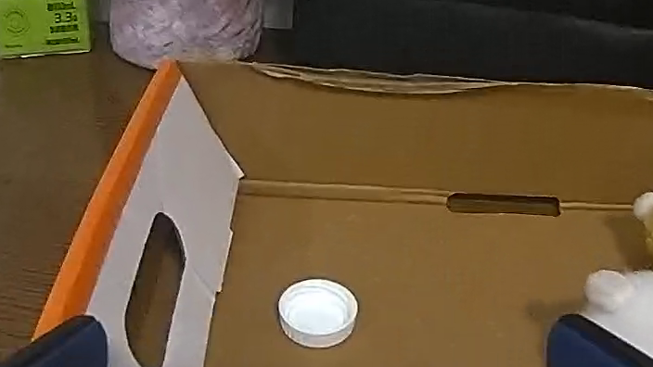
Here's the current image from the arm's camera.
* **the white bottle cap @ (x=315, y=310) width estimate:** 1.2 inches.
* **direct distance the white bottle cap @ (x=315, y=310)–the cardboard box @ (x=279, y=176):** 3.6 inches.
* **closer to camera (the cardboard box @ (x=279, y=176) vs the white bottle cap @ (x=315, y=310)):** The white bottle cap.
